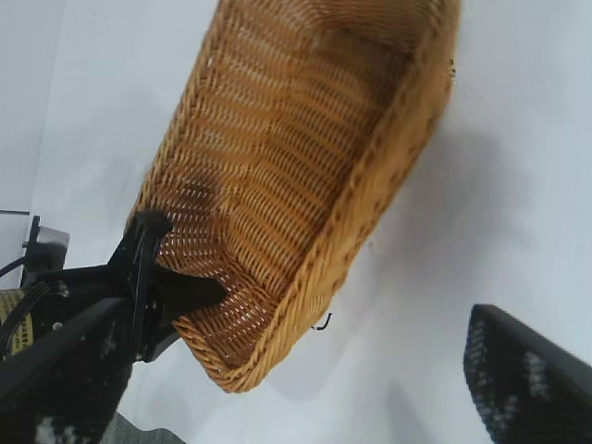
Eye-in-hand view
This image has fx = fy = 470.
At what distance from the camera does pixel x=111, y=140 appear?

569 mm

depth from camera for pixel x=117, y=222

549 mm

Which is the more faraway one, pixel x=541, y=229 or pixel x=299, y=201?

Pixel x=299, y=201

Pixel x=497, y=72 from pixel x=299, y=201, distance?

171 mm

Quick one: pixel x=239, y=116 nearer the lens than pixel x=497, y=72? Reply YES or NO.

NO

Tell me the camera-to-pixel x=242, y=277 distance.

402 mm

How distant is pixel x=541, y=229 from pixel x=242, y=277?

234 mm

